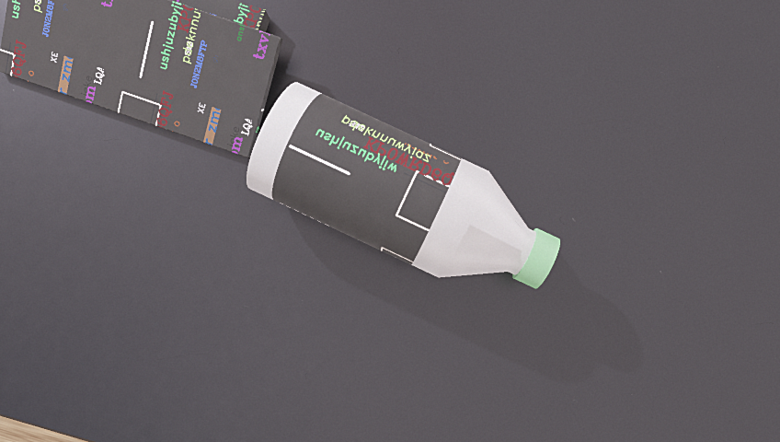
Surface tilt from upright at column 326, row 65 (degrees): 90
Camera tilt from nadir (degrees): 3
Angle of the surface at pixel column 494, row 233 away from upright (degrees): 60
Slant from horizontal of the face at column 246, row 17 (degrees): 0
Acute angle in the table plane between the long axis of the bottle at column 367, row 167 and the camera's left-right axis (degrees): 25
